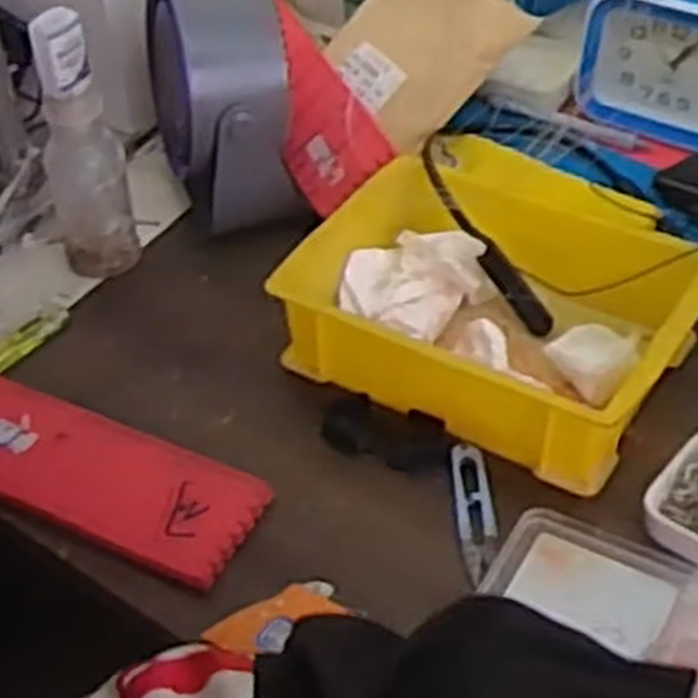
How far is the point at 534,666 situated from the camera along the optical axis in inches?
12.54

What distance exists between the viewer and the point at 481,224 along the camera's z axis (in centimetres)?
76.3

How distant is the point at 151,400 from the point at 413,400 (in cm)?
18.0

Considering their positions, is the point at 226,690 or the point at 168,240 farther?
the point at 168,240

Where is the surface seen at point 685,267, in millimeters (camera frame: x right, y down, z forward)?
(214, -51, 715)

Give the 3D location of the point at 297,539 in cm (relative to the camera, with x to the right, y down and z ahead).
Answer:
(-3.1, 11.4, 65.1)

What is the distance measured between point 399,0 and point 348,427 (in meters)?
0.38

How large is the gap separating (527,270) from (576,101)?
221 mm

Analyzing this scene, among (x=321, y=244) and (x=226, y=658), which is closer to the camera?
(x=226, y=658)

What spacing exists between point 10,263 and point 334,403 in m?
0.31

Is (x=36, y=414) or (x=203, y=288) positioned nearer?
(x=36, y=414)

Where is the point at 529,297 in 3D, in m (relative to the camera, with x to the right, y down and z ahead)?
(0.123, -0.035, 0.762)

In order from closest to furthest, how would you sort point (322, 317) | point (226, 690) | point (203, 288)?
point (226, 690) → point (322, 317) → point (203, 288)

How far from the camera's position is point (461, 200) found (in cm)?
76.4

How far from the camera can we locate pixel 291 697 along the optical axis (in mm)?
329

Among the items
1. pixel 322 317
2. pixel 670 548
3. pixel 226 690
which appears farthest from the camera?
pixel 322 317

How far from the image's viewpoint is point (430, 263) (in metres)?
0.78

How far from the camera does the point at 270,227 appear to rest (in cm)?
86.4

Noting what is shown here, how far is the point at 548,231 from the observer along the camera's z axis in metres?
0.76

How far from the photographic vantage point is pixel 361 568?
2.085 ft

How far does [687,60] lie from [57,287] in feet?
1.68

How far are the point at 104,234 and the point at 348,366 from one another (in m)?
0.23

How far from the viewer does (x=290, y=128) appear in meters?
0.86
